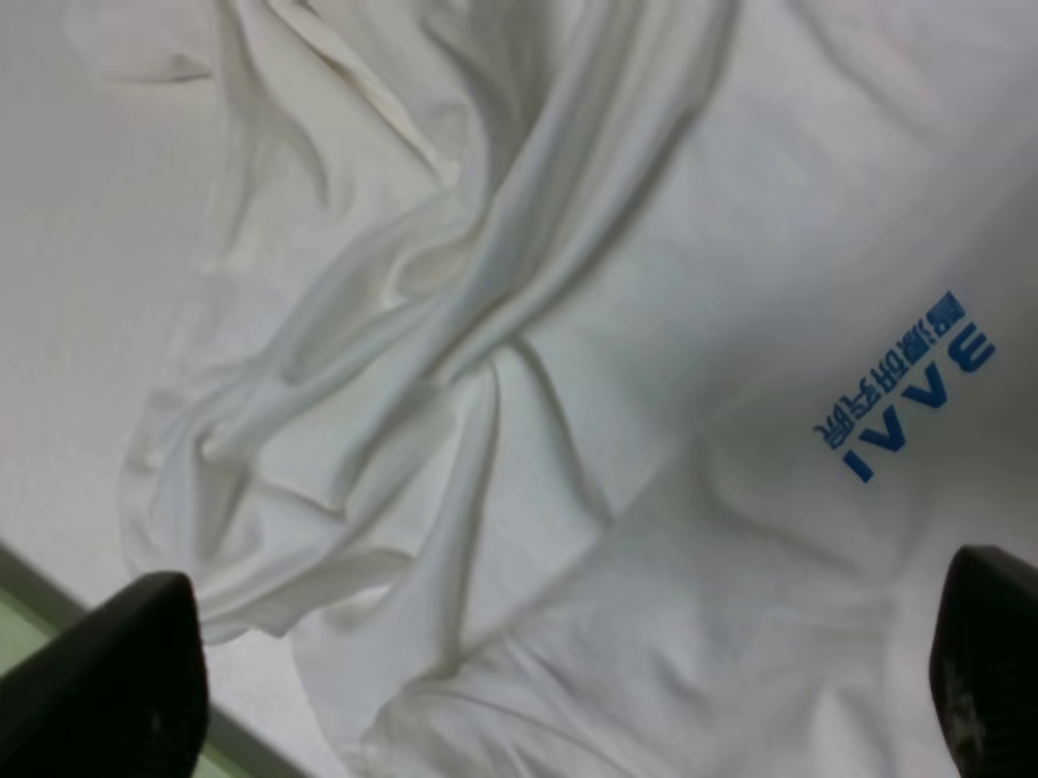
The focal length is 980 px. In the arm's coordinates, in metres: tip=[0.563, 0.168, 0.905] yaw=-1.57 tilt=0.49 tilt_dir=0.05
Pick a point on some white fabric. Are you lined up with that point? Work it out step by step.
White fabric: at (553, 268)
Spot straight below the gripper: (552, 547)
Gap right in the image ≈ 0.001 m
Gap up in the image ≈ 0.079 m
Image right, in the arm's axes = (cos(yaw), sin(yaw)) = (cos(-1.57), sin(-1.57)) = (0.001, -1.000)
Image up, in the arm's axes = (-sin(yaw), cos(yaw)) = (1.000, 0.001)
Move = gap right × image right + gap up × image up = 0.001 × (0.001, -1.000) + 0.079 × (1.000, 0.001) = (0.079, -0.001) m
Target = tip + move = (0.563, 0.168) + (0.079, -0.001) = (0.642, 0.167) m
Length of the move = √(0.079² + (-0.001)²) = 0.079 m
Lined up (within 0.02 m)? 0.079 ≥ 0.02, so no
